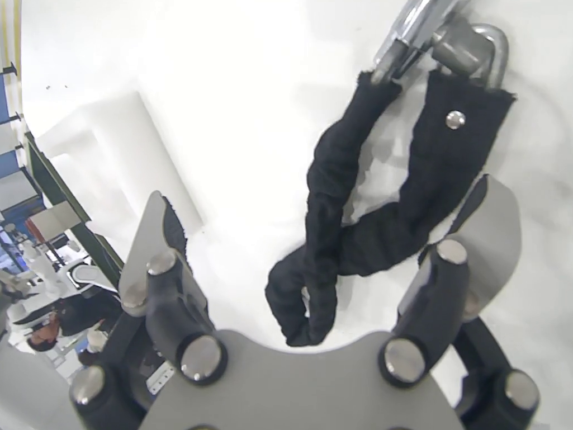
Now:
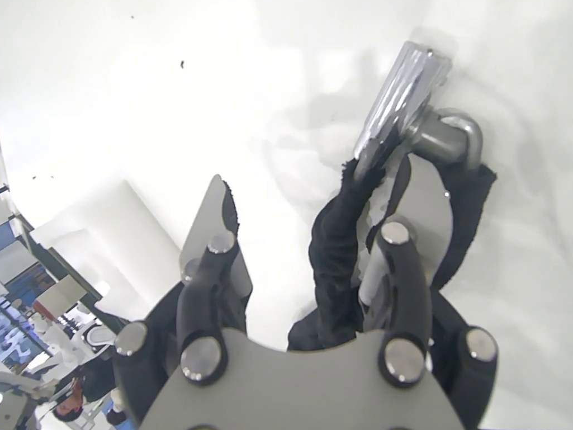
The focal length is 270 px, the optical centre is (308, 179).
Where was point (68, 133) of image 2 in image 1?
[91, 37]
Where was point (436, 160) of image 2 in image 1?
[457, 71]
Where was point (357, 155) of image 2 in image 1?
[377, 62]
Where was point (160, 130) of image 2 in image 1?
[183, 35]
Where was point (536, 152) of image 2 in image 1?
[558, 82]
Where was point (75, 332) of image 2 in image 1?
[62, 266]
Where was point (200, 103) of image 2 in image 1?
[229, 6]
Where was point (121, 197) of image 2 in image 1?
[131, 108]
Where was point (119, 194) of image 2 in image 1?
[130, 104]
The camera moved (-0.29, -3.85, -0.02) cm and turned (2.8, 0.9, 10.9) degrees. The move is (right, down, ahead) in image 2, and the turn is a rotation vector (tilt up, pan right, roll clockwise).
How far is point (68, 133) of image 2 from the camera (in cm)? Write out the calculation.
In image 1: (91, 37)
Lens distortion: too large to triangulate
Depth ≈ 25.1 cm
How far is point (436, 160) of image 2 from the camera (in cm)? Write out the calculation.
In image 1: (457, 71)
Lens distortion: small
Corrected for the turn = (457, 71) rotated by (-2.8, -0.9, -10.9) degrees = (427, 62)
Shift in y = 62 - 160 = -98 px
Pixels from centre = 62 - 179 = -117 px
Depth = (focal length × move down - pixels from centre × move ahead) / shift = (270 × (-3.85) - (-117) × (-0.02)) / (-98) = (-1039.5 - 2.34) / (-98) = -1041.84 / (-98) = 10.6 cm
